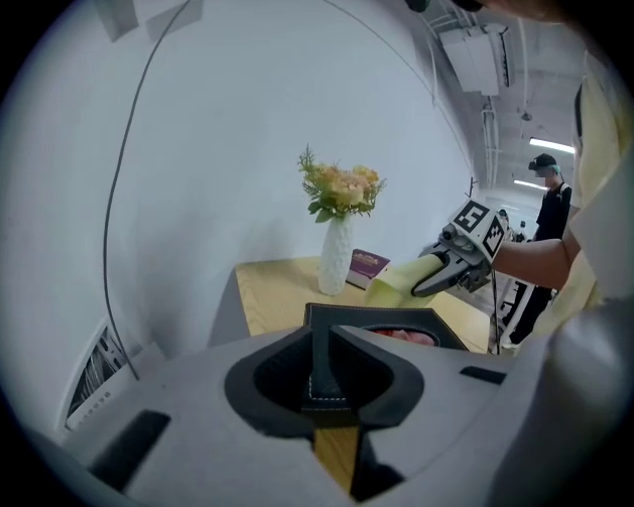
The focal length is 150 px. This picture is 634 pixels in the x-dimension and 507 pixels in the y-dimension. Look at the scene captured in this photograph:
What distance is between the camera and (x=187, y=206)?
34.0 cm

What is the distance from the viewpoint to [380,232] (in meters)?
0.80

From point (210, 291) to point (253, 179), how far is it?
1.263ft

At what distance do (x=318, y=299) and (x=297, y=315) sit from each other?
74 millimetres

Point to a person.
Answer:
[549, 196]

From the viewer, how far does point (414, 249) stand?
1098 millimetres

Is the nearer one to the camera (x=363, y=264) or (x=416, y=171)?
(x=363, y=264)

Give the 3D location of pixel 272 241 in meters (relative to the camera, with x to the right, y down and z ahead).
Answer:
(-0.150, -0.041, 0.502)

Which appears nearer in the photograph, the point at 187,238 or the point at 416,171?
the point at 187,238

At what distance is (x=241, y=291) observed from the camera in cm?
33.8

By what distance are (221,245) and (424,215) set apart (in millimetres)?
1350

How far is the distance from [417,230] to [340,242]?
1035 millimetres

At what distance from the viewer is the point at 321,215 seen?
300 mm

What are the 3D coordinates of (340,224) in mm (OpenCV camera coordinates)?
(49, -62, 314)

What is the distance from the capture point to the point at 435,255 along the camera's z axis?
0.790 ft

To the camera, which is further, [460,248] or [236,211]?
[236,211]

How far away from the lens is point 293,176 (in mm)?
471

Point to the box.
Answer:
(399, 323)

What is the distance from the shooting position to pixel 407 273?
0.24m
